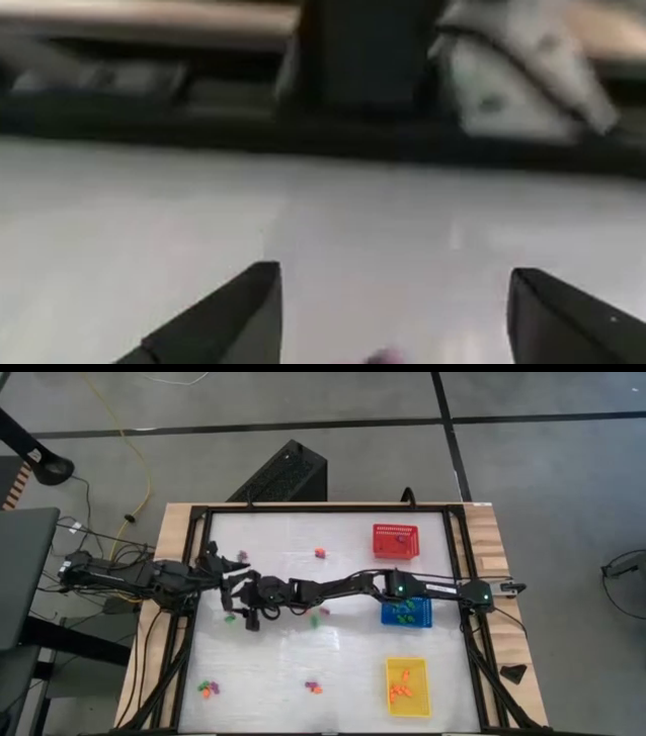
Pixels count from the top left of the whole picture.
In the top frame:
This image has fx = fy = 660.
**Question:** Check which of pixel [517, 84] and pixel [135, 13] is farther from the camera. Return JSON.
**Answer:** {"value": "pixel [135, 13]"}

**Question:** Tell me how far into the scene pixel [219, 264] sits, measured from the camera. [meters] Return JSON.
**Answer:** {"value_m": 0.198}

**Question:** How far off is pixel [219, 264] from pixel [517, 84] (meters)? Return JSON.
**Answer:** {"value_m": 0.126}

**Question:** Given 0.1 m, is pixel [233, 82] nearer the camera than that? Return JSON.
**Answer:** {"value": false}

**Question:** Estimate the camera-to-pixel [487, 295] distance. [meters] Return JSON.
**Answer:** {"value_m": 0.193}

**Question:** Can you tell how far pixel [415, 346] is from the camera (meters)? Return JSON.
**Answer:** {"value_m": 0.175}

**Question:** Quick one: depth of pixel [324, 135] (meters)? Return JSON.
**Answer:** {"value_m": 0.242}

